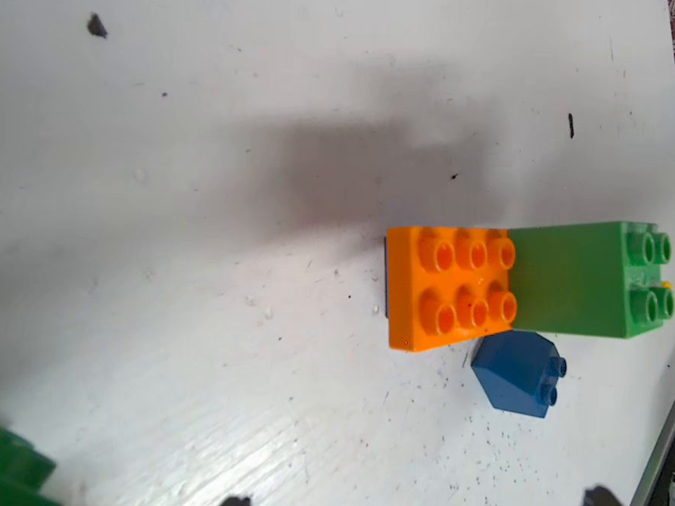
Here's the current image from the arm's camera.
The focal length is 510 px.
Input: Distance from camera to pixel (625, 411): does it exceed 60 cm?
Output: no
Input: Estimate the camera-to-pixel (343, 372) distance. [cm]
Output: 19.3 cm
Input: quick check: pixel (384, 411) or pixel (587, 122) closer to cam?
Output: pixel (384, 411)
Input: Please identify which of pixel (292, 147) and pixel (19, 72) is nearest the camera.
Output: pixel (19, 72)
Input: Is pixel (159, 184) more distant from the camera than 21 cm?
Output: no
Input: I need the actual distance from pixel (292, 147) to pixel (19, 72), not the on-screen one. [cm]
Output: 7.7 cm
